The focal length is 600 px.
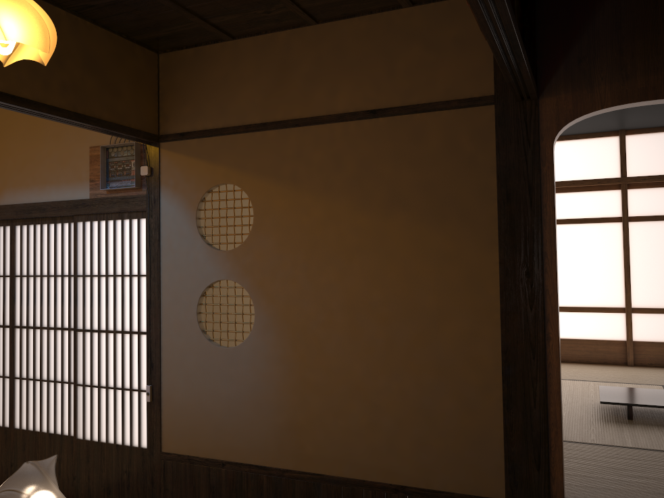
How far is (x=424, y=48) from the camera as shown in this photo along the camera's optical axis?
127 inches

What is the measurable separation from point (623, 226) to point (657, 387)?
73.8 inches

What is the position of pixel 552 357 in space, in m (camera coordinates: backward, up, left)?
(-2.95, -0.53, -1.08)

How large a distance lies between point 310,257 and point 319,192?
1.23 ft

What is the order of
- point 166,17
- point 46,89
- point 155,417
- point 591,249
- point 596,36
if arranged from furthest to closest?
point 591,249, point 155,417, point 166,17, point 46,89, point 596,36

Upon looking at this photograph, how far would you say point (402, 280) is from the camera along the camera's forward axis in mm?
3256

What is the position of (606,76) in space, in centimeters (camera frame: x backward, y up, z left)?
(-287, 83, -132)

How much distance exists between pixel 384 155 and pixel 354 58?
595mm

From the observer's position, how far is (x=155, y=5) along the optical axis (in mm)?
3205

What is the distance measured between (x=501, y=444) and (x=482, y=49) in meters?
2.02

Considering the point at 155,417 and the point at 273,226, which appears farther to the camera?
the point at 155,417

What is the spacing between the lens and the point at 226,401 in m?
3.69

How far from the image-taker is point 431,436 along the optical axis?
319 cm

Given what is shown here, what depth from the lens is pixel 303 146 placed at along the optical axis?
11.5 ft

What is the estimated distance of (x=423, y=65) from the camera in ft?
10.6

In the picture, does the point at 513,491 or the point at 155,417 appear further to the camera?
the point at 155,417

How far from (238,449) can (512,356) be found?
1736 millimetres

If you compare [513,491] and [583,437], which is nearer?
[513,491]

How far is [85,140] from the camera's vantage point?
4.17 m

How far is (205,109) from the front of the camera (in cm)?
377

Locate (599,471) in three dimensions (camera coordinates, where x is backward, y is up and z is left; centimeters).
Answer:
(-342, -125, -151)

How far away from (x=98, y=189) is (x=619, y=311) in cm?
552

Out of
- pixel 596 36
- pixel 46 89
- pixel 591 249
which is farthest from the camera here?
pixel 591 249
